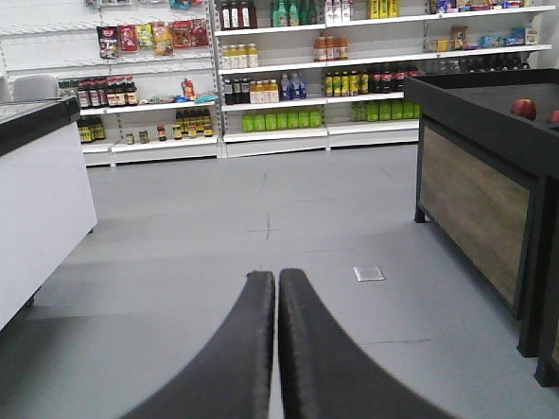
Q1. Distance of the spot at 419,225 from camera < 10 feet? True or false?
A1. true

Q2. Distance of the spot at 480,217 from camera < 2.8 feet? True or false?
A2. false

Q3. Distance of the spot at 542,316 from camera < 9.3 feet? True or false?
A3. true

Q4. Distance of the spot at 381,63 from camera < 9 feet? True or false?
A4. false

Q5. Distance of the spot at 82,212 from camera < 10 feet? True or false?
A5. true

